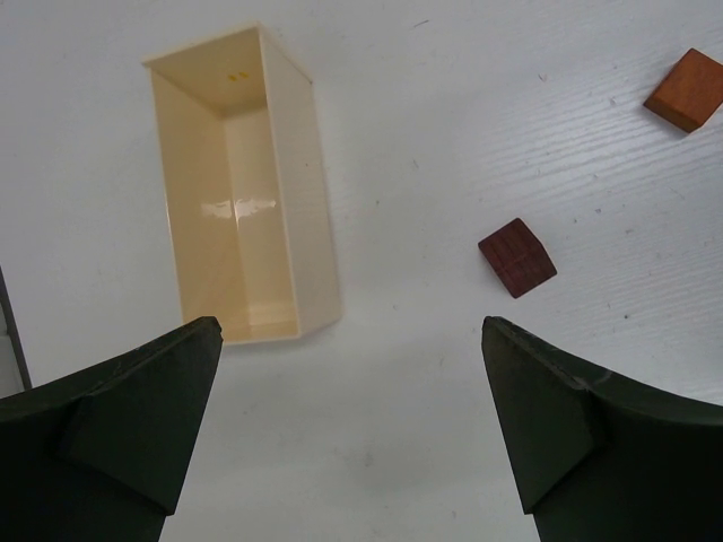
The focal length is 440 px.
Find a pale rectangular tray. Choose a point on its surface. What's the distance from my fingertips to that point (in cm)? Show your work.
Where the fingertips would meet: pixel (347, 325), depth ≈ 14.9 cm
Pale rectangular tray: pixel (234, 102), depth ≈ 30.0 cm
Forward = object depth − fingertip depth = 30.0 − 14.9 = 15.1 cm
Right of the fingertips ≈ -8.3 cm
Down from the fingertips ≈ -13.6 cm
Distance = √(forward² + right² + down²) = √(15.1² + (-8.3)² + (-13.6)²) = 22.0 cm
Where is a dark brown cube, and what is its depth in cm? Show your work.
Position in the image: (513, 251)
Edge pixels: (499, 229), (536, 286)
Size in the image = √((536 − 499)² + (286 − 229)²) = 68 px
Physical size ≈ 4.0 cm
Depth = focal length × physical size ÷ size in the image = 440 × 4.0 ÷ 68 = 25.9 cm
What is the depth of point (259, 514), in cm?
32.4
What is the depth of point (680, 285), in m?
0.243
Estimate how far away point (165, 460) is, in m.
0.112
